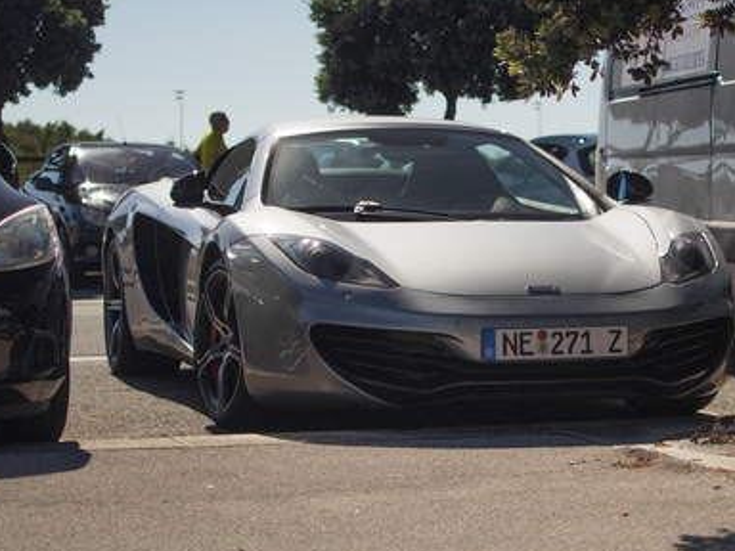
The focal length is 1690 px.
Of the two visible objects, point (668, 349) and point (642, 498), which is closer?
point (642, 498)

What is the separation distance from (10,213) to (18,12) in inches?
1511

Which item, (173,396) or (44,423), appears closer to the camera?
(44,423)

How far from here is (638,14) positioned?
5565mm

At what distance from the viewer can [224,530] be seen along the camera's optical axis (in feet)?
15.0

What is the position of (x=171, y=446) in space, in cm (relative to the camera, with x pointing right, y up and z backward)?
(-69, -60, -601)

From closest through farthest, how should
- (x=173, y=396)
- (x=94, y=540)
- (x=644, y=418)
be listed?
1. (x=94, y=540)
2. (x=644, y=418)
3. (x=173, y=396)

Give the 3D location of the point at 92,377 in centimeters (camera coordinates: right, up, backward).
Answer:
(-142, -53, -888)

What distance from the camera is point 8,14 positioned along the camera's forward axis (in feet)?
141

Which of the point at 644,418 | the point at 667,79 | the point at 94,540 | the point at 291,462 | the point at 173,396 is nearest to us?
the point at 94,540

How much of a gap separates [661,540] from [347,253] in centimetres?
227

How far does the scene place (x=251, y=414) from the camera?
21.8ft

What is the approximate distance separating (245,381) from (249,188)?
1.10 m

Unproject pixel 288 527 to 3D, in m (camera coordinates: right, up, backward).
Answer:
(-0.21, -0.68, -4.62)

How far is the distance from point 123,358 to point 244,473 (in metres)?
3.54

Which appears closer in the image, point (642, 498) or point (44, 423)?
point (642, 498)

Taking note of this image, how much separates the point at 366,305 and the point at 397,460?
2.47 feet

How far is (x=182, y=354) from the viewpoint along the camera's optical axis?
7686 mm

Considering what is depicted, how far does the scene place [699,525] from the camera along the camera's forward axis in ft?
15.2

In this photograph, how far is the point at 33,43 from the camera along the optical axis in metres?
43.4

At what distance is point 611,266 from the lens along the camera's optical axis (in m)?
6.52

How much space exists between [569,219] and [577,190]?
0.33m

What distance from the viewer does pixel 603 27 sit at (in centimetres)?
548
